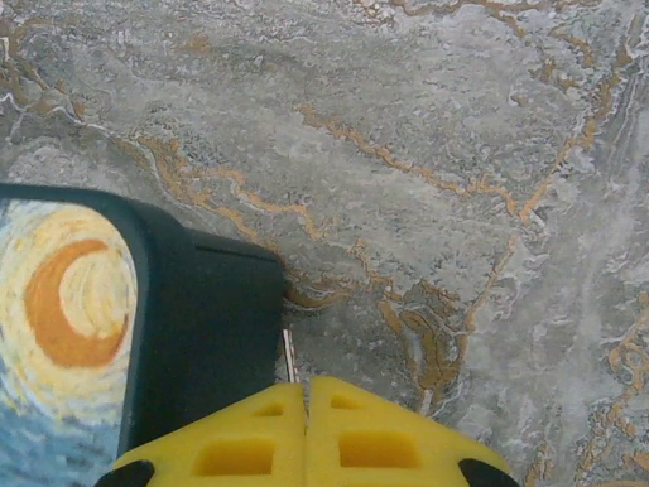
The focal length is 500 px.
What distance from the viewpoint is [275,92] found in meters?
0.156

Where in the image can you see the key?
[289, 356]

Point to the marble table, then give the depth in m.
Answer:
(462,106), 0.145 m

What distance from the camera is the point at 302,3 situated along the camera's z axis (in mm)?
156

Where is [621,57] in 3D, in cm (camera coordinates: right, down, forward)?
(8.3, -5.2, 13.8)

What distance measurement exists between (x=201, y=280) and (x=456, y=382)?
0.270ft

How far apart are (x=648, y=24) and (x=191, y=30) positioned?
5.45 inches

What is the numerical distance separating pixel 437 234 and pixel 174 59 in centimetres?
10.5

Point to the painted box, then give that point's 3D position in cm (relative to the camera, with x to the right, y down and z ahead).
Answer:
(8, 333), at (-5.7, 1.6, 8.6)

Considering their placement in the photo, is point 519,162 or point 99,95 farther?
point 99,95

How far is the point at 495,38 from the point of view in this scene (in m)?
0.145

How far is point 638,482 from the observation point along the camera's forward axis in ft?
0.427

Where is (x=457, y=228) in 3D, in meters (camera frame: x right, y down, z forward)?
(0.038, -0.004, 0.143)

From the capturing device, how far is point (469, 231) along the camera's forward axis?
14.2cm

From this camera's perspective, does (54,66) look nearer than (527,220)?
No

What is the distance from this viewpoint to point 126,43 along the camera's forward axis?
0.167 m

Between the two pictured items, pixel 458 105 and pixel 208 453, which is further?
pixel 458 105

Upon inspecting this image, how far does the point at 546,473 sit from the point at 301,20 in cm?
14.9

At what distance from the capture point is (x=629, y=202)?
0.135 m

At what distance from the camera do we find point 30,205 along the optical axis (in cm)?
8.5
